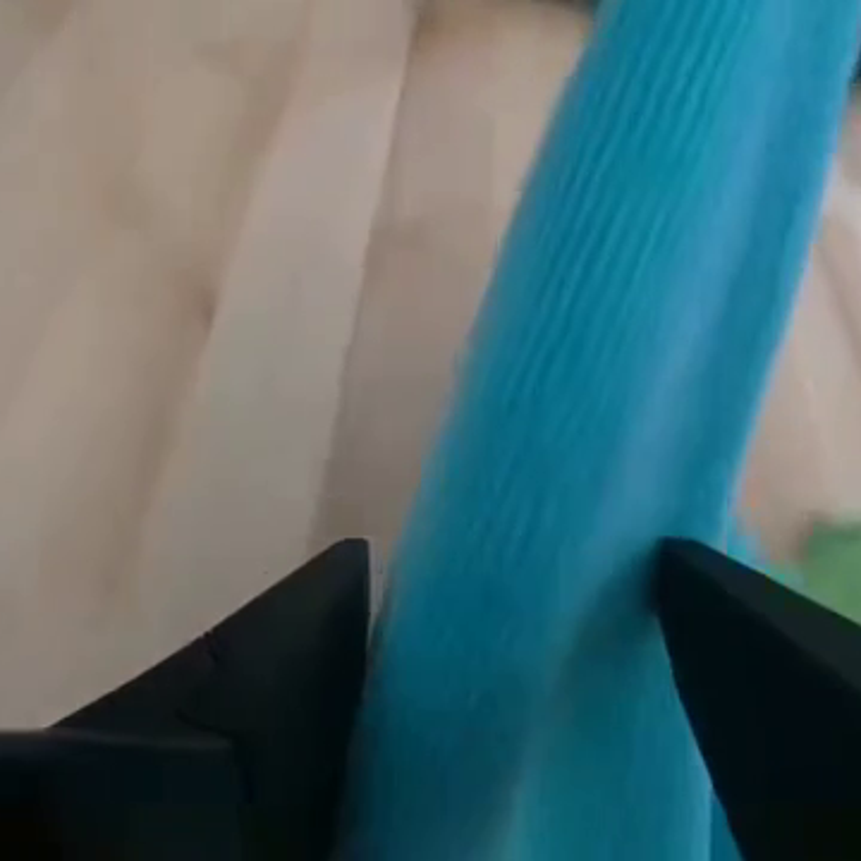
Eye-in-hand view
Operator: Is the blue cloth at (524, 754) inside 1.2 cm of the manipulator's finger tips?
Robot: no
